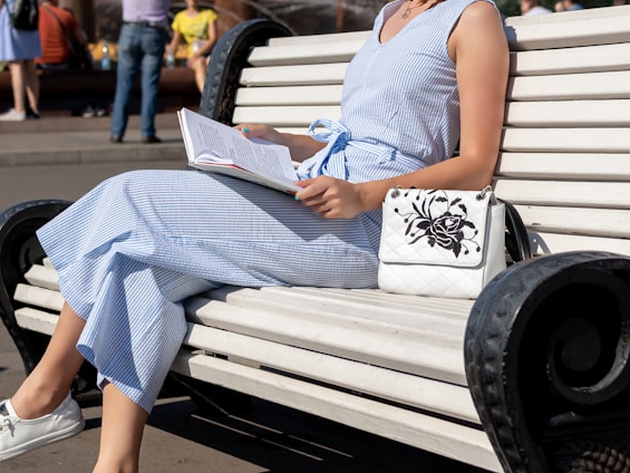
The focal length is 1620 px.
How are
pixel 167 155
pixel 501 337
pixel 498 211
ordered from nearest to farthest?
pixel 501 337 → pixel 498 211 → pixel 167 155

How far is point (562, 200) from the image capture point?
3706 millimetres

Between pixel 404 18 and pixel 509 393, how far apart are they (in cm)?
158

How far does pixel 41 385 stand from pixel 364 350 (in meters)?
1.05

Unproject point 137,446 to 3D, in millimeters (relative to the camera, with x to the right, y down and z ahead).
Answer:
(-387, 459, 3529)

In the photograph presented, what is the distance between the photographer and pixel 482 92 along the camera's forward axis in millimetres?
3681

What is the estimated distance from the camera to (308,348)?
3271mm

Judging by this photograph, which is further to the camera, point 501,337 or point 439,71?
point 439,71

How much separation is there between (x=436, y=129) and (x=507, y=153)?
0.60 ft

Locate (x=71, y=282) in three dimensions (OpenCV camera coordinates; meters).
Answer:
(-0.54, 0.10, 3.54)

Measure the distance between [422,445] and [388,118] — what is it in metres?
1.08

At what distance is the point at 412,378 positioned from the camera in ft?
9.72

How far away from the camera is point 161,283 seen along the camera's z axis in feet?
11.7

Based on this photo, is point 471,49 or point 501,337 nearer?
point 501,337

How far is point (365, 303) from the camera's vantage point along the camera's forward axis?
11.0 feet

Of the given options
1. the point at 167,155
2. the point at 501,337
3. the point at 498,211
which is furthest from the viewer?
the point at 167,155

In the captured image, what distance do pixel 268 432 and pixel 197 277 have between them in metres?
0.98

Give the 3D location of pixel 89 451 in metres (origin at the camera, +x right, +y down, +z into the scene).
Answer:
(-0.58, 0.56, 4.19)

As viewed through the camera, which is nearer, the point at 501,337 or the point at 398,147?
the point at 501,337

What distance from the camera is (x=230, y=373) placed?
11.4 feet

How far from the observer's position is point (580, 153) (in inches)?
145

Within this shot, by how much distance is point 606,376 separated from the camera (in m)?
2.76

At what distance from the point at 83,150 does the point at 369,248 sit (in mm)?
11323
